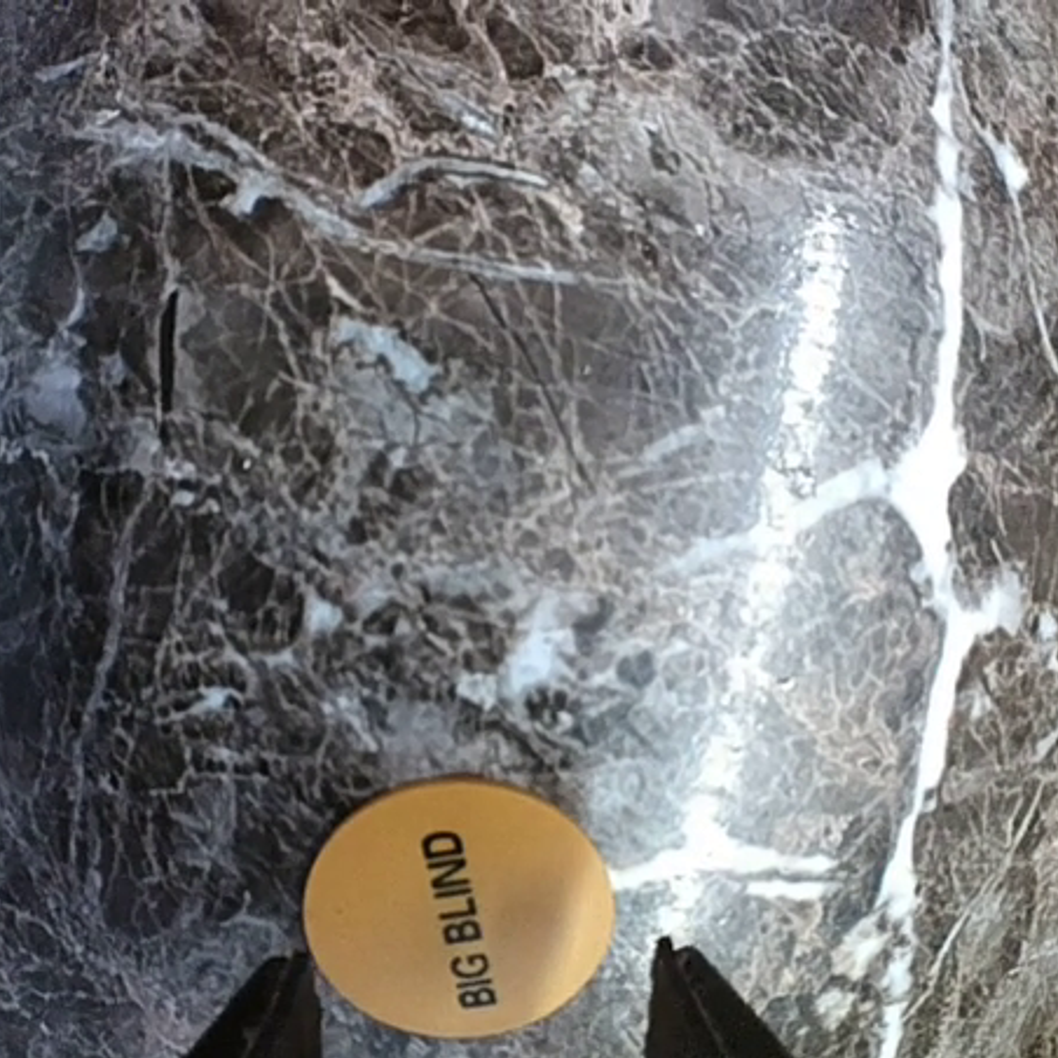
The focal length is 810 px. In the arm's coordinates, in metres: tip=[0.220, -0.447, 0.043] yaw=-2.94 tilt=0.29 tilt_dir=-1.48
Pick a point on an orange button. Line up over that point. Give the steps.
Orange button: at (462, 900)
Spot straight below the gripper: (476, 896)
Offset right in the image: about -0.002 m
Offset up in the image: about -0.001 m
Image right, in the arm's axes = (cos(yaw), sin(yaw)) = (cos(-2.94), sin(-2.94)) = (-0.980, -0.200)
Image up, in the arm's axes = (-sin(yaw), cos(yaw)) = (0.200, -0.980)
Move = offset right * image right + offset up * image up = -0.002 * (-0.980, -0.200) + (-0.001) * (0.200, -0.980) = (0.002, 0.001) m
New position = tip + move = (0.220, -0.447) + (0.002, 0.001) = (0.222, -0.446) m
Length of the move = sqrt(0.002^2 + 0.001^2) = 0.002 m
Lined up before the move (within 0.02 m)? 0.002 < 0.02, so yes
